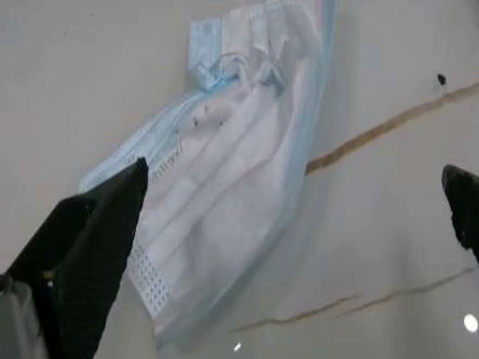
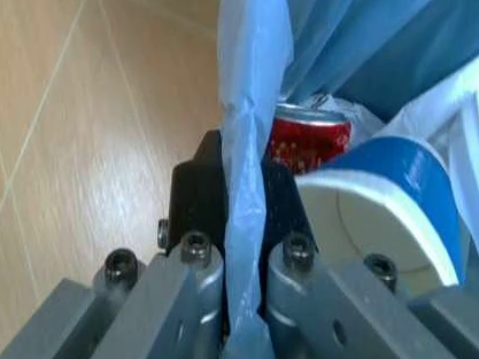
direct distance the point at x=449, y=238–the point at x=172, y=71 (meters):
0.31
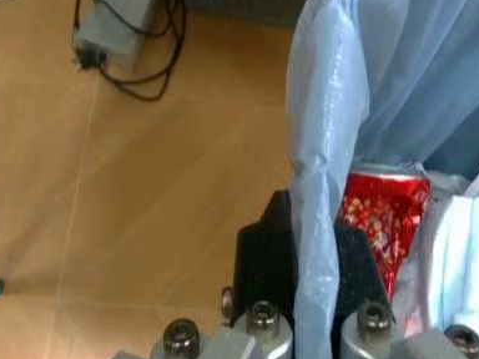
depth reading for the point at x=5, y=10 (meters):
1.05
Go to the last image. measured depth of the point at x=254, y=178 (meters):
0.94
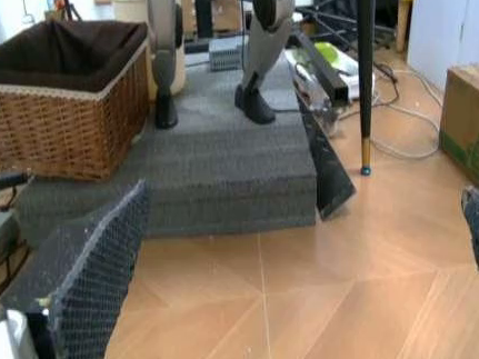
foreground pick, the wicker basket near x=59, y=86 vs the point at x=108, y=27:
wicker basket near x=59, y=86
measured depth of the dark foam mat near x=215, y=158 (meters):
1.01
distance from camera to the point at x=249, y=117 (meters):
1.18
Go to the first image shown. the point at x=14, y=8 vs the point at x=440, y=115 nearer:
point at x=440, y=115
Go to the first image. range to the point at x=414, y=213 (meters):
0.13
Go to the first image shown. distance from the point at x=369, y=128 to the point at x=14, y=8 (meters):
0.25
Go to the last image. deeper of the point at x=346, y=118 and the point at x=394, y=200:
point at x=346, y=118
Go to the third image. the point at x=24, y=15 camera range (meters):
1.05
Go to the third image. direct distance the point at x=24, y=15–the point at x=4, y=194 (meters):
0.37
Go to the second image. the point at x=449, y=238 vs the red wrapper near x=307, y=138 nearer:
point at x=449, y=238
